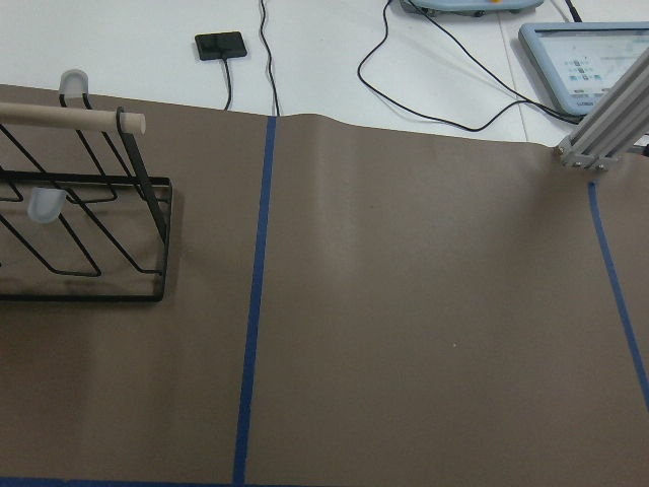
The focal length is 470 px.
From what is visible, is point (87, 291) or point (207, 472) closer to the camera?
point (207, 472)

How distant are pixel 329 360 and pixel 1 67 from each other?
2.078ft

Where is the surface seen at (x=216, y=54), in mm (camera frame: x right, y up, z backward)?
(-167, 296, -728)

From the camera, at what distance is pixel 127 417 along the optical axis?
39.6 cm

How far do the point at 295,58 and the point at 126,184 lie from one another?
398 mm

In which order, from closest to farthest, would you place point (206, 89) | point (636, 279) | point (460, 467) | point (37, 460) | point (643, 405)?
1. point (37, 460)
2. point (460, 467)
3. point (643, 405)
4. point (636, 279)
5. point (206, 89)

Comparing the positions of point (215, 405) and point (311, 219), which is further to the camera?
point (311, 219)

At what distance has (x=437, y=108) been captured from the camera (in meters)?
0.76

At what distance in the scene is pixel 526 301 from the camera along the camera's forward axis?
0.50 m

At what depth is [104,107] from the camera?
535 millimetres

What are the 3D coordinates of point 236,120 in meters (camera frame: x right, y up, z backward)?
(-0.103, 0.147, -0.553)

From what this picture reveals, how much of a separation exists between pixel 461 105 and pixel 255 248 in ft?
1.55

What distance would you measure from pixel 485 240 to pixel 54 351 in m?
0.44

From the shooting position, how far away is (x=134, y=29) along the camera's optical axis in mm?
737

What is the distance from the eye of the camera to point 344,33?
80.9 centimetres

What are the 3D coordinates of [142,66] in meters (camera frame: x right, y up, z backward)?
(-0.273, 0.269, -0.706)

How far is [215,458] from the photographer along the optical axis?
39.2 centimetres

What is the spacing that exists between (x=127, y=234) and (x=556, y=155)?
51.3 cm

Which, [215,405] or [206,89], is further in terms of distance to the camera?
[206,89]

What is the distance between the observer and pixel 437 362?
45.6cm

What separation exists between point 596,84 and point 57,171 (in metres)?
0.83

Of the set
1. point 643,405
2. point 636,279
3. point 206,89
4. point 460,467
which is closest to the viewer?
point 460,467

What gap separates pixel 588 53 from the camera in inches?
32.92
